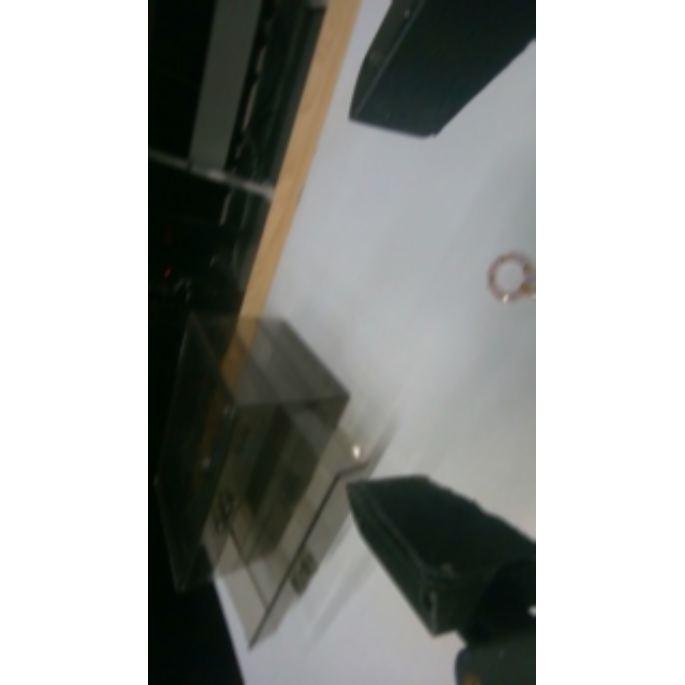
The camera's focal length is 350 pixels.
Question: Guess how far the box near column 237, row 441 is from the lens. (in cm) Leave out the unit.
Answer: 25.9

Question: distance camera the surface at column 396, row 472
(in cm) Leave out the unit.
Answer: 26.4

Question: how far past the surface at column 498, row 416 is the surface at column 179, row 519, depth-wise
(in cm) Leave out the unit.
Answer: 13.8

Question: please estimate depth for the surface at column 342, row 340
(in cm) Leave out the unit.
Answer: 31.4

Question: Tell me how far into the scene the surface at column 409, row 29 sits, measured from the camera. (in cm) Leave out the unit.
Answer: 6.4

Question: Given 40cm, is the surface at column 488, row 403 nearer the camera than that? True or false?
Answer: true

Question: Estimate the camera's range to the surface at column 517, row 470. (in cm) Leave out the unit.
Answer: 19.6

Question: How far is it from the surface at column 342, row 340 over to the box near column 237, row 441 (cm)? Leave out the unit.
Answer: 12.1

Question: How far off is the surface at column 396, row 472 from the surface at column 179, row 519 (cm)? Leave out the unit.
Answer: 22.9

